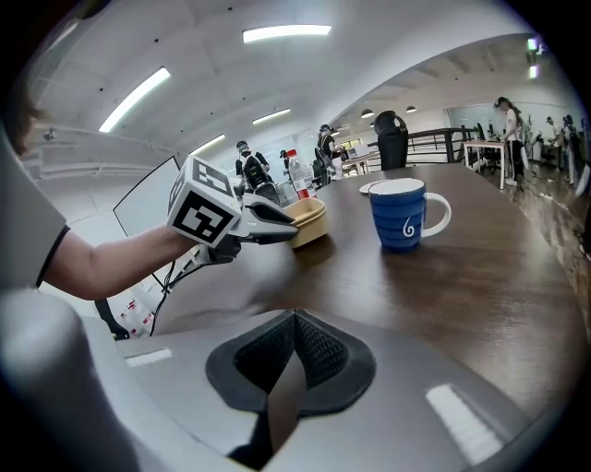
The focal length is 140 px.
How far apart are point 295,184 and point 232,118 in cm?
491.2

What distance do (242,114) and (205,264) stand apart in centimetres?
519.2

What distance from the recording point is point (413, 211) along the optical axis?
14.1 centimetres

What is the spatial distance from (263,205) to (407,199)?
21.2 cm

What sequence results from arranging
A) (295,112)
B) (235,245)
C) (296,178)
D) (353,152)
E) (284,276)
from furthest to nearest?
(295,112), (353,152), (296,178), (284,276), (235,245)

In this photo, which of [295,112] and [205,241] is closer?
[205,241]

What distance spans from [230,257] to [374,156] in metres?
3.345

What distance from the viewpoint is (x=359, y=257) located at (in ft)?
0.699

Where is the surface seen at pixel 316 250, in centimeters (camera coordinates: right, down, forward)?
(4.2, 2.7, 28.3)

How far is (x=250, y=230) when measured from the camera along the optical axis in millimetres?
190

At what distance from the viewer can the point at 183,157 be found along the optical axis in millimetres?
3415

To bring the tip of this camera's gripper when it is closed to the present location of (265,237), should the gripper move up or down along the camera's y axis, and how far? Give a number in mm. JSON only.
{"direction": "up", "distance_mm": 53}

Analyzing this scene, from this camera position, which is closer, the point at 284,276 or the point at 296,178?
the point at 284,276

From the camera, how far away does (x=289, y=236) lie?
24.0cm

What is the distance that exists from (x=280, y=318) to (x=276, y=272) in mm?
181

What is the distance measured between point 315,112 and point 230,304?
19.235 ft

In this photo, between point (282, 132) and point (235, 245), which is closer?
point (235, 245)

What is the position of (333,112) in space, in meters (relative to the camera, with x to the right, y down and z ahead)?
(1.157, -3.783, 3.325)

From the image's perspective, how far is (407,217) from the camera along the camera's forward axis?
145 millimetres

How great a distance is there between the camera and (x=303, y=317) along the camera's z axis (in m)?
0.093

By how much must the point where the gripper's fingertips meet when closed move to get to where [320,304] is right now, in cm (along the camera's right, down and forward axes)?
(3.9, 3.4, 6.2)

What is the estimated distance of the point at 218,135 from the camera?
349.6cm

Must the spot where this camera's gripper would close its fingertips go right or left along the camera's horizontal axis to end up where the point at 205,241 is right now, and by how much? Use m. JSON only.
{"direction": "left", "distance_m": 0.103}

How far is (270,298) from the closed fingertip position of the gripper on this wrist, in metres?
0.121

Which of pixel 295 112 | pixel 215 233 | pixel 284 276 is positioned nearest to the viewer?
pixel 215 233

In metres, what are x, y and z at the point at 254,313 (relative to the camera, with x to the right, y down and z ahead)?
(-0.063, 0.118, 0.194)

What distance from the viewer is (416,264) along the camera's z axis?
0.152 metres
